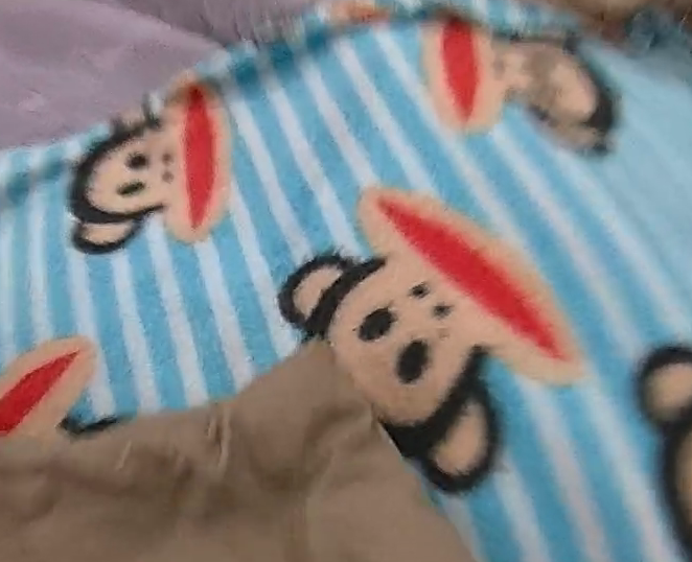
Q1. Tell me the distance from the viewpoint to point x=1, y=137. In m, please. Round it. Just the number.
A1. 0.25

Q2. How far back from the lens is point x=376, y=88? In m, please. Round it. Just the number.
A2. 0.21

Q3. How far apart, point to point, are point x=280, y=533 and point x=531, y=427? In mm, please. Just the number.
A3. 65

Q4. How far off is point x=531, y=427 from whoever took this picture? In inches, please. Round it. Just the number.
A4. 6

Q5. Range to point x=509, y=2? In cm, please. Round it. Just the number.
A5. 23

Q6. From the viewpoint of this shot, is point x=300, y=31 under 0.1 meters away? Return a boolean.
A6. False

